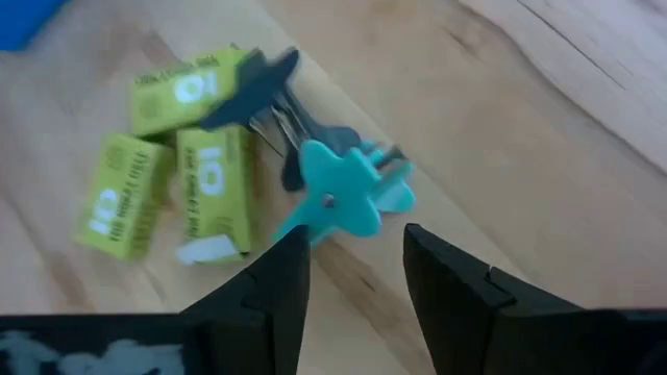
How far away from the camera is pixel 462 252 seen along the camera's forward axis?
0.086 m

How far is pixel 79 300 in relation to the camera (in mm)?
163

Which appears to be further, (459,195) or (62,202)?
(62,202)

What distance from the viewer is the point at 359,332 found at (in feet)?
0.425

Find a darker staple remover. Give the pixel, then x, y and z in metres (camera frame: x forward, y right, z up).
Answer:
[262,81], at (0.099, -0.021, 0.031)

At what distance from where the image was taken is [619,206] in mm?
112

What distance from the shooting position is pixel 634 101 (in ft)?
0.372

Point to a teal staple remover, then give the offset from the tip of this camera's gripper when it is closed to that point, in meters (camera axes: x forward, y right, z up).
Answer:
(343,195), offset (-0.011, -0.008, 0.016)

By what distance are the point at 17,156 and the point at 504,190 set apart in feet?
0.788

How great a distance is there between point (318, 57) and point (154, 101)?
2.86 inches

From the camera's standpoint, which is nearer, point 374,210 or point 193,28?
point 374,210

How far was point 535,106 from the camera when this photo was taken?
0.121 metres

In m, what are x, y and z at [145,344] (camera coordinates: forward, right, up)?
(0.033, -0.019, -0.016)

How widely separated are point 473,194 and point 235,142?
9.3 centimetres

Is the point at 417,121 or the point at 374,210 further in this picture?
the point at 417,121

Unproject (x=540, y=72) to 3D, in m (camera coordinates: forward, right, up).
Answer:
(0.121, 0.075, 0.042)

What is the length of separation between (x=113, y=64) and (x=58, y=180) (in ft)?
0.217

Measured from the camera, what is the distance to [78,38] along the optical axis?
0.176 metres

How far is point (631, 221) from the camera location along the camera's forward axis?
11.1 cm
